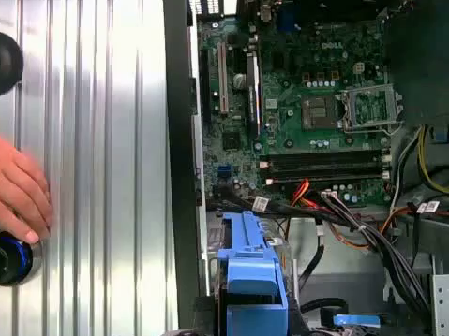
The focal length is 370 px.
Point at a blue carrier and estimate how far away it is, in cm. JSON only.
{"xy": [252, 298], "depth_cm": 13.0}
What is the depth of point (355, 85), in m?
0.46
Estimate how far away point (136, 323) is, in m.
0.47
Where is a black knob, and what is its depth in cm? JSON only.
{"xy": [1, 260], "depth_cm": 42.9}
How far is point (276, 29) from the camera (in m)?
0.46
